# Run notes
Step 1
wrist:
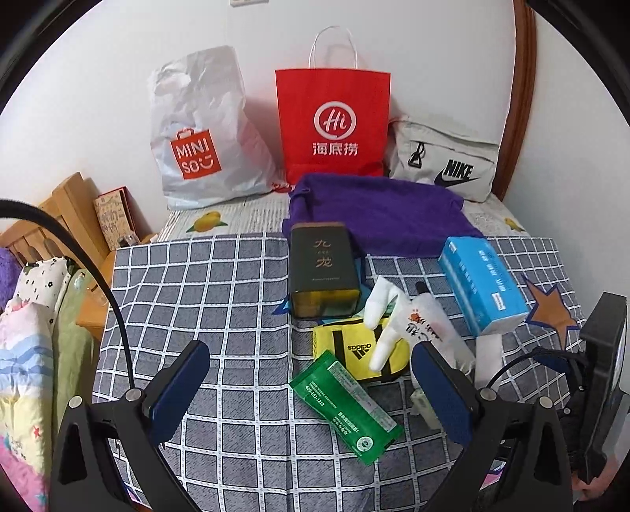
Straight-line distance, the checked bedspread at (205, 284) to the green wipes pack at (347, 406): 26.0 cm.
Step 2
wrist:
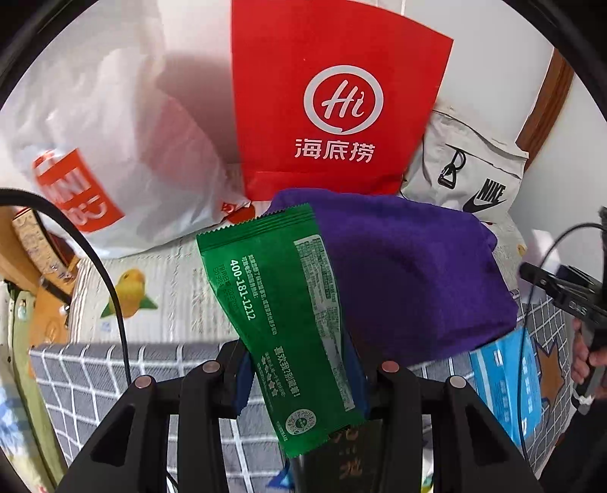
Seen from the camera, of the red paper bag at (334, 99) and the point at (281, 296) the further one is the red paper bag at (334, 99).
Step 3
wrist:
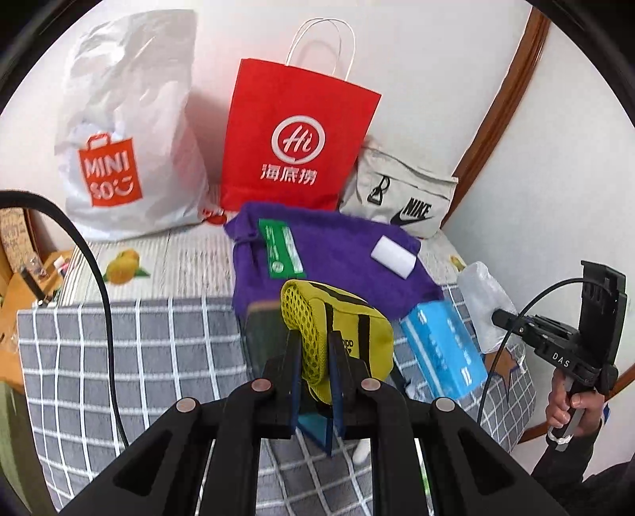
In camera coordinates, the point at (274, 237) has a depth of 40.0 cm.
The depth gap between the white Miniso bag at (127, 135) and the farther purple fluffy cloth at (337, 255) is 25.1 cm.
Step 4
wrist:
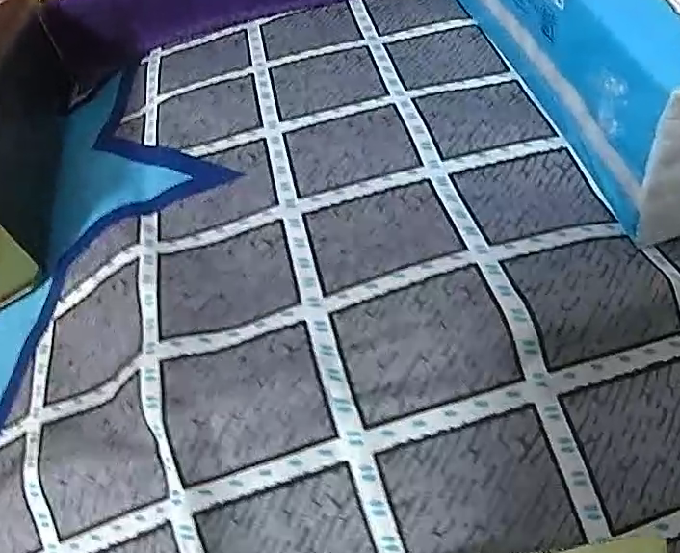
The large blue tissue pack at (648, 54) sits 10.8 cm from the camera.
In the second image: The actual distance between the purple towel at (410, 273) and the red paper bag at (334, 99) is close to 22.5 cm.
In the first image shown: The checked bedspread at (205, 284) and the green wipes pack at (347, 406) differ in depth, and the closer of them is the green wipes pack.
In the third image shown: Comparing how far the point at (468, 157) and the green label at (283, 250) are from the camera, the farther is the point at (468, 157).
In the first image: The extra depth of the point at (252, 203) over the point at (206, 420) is 27.6 cm.
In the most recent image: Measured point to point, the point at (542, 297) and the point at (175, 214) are 11.0 cm apart.
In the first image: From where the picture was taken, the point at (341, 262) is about 28.7 cm away.
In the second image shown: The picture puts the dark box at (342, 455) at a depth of 12.3 cm.
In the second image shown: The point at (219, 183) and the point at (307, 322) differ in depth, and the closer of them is the point at (307, 322).
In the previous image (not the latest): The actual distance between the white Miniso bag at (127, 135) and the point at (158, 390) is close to 28.4 cm.
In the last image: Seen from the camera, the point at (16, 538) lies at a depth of 13.0 cm.
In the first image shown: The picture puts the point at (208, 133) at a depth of 34.4 cm.
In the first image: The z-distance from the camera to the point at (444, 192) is 47.1 cm.
